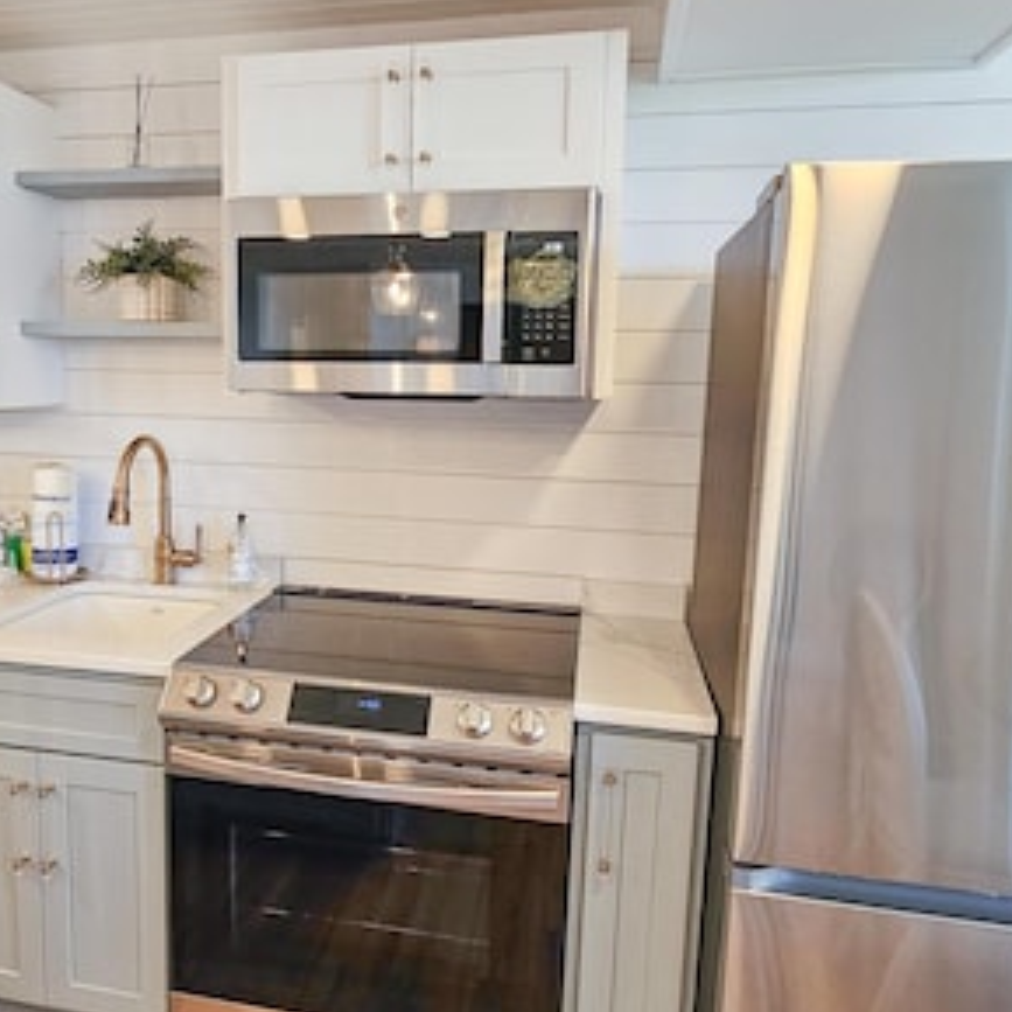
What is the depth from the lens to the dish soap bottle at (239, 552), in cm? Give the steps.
Edge pixels: (241, 511), (242, 584)
Actual span across the line of sight ~ 19.4 cm
Apparent span = sqrt((242 - 241)**2 + (584 - 511)**2) = 73 px
Focal length ~ 930 px
Depth = focal length * actual span / apparent span = 930 * 19.4 / 73 = 247.2 cm
